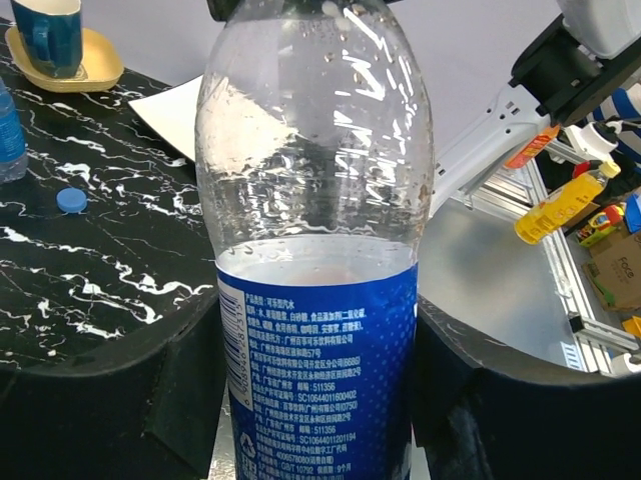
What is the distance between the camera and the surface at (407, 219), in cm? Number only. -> 10.3
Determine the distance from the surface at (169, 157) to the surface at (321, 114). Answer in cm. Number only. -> 58.3
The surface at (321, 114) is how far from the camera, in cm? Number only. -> 9.1
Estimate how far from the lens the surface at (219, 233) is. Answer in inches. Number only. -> 4.1
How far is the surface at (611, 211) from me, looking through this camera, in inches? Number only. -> 100.1
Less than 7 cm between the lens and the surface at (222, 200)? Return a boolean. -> False
